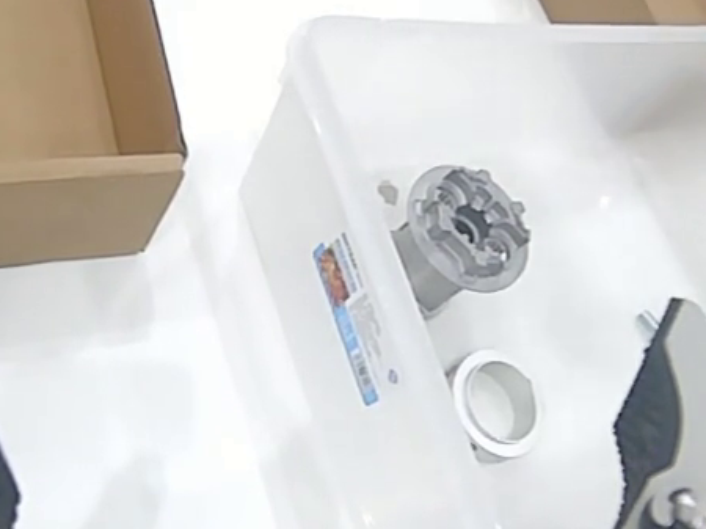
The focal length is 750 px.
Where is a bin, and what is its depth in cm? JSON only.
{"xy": [523, 41], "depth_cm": 31.5}
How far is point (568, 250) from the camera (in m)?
0.410
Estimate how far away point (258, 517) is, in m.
0.287
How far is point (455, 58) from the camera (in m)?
0.314
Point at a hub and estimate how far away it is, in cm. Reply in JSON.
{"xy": [465, 231], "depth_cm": 30.8}
